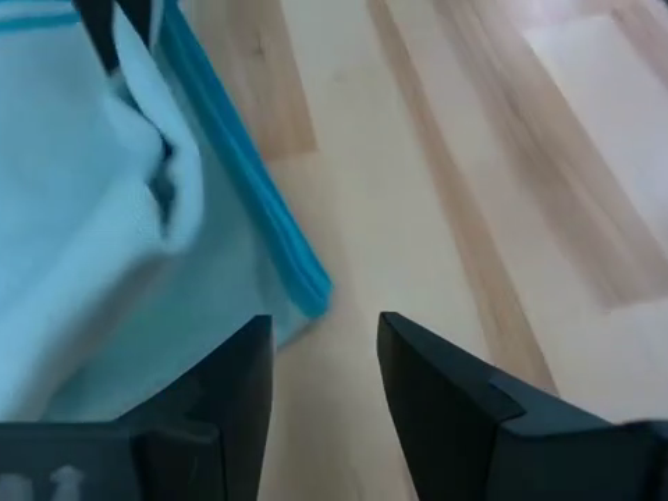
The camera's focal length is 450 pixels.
the light blue towel at (x=124, y=269) distance along gripper axis (cm):
0.8
gripper line-up move for the light blue towel at (x=124, y=269) (cm; use signs: + is right and down):
-4.9, -1.3
